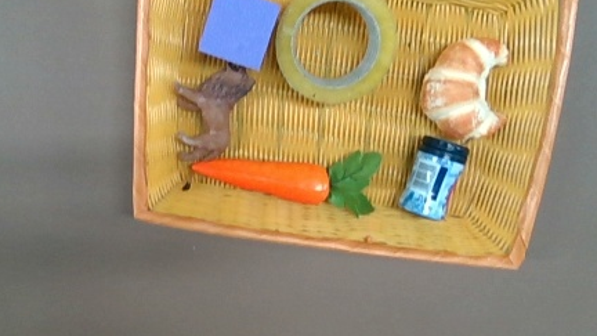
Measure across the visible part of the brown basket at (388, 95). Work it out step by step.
Real span: about 39.3 cm
Opposite edges: (136, 66), (557, 116)
Span in pixels = sqrt((557 - 136)^2 + (116 - 66)^2) = 424 px
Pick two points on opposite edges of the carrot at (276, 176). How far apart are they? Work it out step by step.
Real span: about 18.1 cm
Opposite edges: (193, 169), (367, 184)
Span in pixels = sqrt((367 - 193)^2 + (184 - 169)^2) = 175 px
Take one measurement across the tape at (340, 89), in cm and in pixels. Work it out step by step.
Real span: about 11.2 cm
Opposite edges: (275, 42), (395, 42)
Span in pixels = 395 - 275 = 120 px
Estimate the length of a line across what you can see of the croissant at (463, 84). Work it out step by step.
Real span: about 9.7 cm
Opposite edges: (462, 140), (465, 39)
Span in pixels = sqrt((465 - 462)^2 + (140 - 39)^2) = 101 px
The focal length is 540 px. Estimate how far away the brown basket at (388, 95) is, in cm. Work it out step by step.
Depth = focal length * real span / span in pixels = 540 * 39.3 / 424 = 50.1 cm
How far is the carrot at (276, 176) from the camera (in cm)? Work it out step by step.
Depth = focal length * real span / span in pixels = 540 * 18.1 / 175 = 55.9 cm
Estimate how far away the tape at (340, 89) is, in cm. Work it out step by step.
Depth = focal length * real span / span in pixels = 540 * 11.2 / 120 = 50.4 cm
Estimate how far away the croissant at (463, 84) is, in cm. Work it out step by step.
Depth = focal length * real span / span in pixels = 540 * 9.7 / 101 = 51.9 cm
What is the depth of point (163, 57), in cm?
51.7
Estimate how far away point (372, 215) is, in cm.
56.6
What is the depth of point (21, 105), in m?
0.57
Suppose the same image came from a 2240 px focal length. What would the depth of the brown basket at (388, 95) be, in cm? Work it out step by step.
Depth = focal length * real span / span in pixels = 2240 * 39.3 / 424 = 207.6 cm
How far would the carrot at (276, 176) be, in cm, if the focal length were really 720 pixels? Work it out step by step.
Depth = focal length * real span / span in pixels = 720 * 18.1 / 175 = 74.5 cm
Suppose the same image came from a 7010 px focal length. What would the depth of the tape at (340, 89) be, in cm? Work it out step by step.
Depth = focal length * real span / span in pixels = 7010 * 11.2 / 120 = 654.3 cm
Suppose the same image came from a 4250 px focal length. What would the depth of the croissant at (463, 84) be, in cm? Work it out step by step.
Depth = focal length * real span / span in pixels = 4250 * 9.7 / 101 = 408.2 cm
